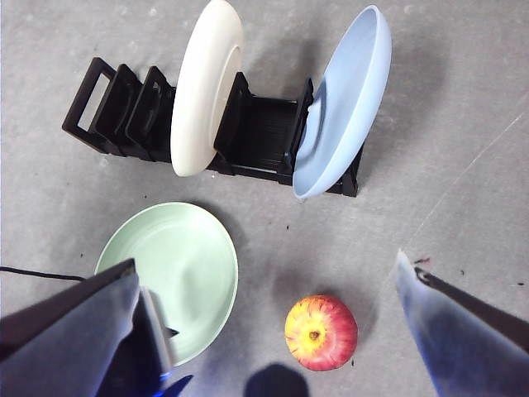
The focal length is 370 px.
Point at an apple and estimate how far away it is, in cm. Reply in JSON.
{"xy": [320, 326], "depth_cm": 35.4}
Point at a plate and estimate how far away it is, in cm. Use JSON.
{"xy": [183, 251], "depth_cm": 48.4}
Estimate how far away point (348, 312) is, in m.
0.37
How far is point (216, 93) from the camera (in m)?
0.36
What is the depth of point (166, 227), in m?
0.50
